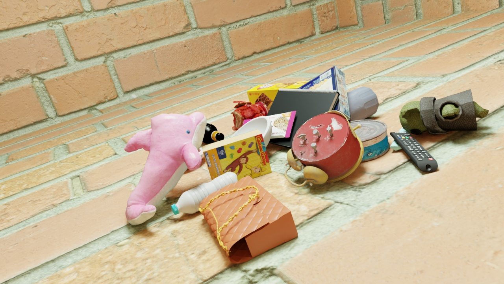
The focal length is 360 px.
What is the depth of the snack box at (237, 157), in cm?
76.4
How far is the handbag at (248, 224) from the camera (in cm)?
58.2
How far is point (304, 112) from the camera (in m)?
0.86
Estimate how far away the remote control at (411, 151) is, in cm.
66.3
